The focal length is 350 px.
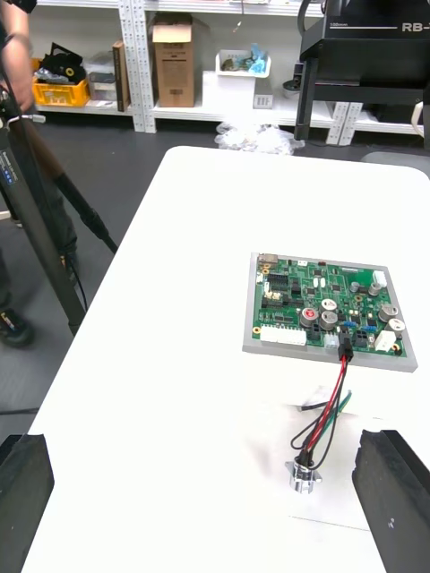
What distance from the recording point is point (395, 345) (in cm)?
39.7

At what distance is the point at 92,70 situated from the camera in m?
2.331

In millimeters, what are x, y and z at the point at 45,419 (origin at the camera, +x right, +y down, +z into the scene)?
(-237, 192, 496)

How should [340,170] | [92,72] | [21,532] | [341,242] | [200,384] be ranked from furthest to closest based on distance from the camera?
[92,72] > [340,170] > [341,242] > [200,384] > [21,532]

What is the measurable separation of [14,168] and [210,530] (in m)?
0.649

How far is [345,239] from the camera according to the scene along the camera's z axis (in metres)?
0.728

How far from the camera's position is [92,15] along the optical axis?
2297 millimetres

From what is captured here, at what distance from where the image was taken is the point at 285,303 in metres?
0.436

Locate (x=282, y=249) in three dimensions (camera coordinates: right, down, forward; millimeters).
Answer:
(142, -72, 708)

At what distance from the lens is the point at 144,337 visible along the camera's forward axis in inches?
22.97

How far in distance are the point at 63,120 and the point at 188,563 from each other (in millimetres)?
2954

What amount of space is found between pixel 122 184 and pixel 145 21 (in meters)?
0.973

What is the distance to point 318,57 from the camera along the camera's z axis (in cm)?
27.5

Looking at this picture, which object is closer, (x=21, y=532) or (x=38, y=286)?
(x=21, y=532)

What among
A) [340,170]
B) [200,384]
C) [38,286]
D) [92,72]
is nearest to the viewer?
[200,384]

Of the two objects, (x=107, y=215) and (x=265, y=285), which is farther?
(x=107, y=215)

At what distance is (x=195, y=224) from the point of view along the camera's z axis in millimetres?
768

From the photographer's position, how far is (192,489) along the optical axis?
1.434ft

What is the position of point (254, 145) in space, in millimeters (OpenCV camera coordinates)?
(287, -938, 2350)

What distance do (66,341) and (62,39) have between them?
2.233 m

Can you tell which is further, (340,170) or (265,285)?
(340,170)

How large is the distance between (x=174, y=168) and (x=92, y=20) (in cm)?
212.8

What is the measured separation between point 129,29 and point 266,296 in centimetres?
229.5
